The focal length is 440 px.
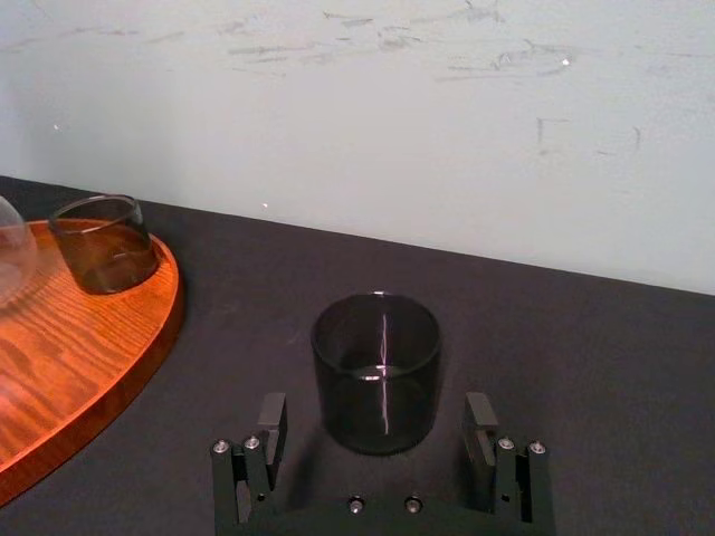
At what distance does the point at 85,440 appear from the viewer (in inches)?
9.58

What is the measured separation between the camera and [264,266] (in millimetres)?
401

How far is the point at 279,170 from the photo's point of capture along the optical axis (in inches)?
17.46

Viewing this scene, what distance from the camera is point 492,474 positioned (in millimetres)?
147

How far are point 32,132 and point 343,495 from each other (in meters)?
0.63

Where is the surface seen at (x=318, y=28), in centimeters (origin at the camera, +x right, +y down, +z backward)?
(-3.3, -20.0, -35.4)

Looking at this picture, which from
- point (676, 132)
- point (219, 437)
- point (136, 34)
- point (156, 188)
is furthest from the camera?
point (156, 188)

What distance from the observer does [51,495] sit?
0.22 metres

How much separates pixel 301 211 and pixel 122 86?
0.24 m

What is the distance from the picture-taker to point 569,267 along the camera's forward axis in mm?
380

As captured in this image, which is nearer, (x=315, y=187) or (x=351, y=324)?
(x=351, y=324)

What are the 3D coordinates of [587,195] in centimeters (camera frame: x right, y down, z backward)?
(17.8, -6.2, -34.3)

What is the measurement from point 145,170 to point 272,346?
33.8cm

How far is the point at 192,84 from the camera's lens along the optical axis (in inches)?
16.97

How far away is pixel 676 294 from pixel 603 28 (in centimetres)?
20.5

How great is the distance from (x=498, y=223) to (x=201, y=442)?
287 mm

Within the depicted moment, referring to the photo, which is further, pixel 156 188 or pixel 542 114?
pixel 156 188

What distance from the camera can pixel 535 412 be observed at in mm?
254

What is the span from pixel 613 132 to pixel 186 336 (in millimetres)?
344

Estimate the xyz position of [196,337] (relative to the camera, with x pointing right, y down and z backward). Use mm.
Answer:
(-120, 46, -321)

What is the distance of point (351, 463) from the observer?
23.0cm

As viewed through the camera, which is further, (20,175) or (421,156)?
(20,175)

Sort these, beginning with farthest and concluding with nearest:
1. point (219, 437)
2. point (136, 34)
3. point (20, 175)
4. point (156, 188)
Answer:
point (20, 175)
point (156, 188)
point (136, 34)
point (219, 437)
